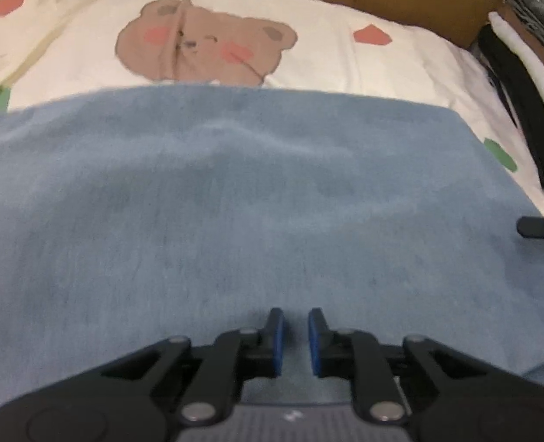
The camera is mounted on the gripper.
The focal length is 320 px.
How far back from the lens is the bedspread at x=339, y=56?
About 32.6 cm.
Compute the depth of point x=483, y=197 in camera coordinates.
About 22.4 cm.
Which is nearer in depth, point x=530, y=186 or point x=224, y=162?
The closer one is point x=224, y=162.
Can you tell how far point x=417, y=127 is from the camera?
I'd estimate 25.3 cm.
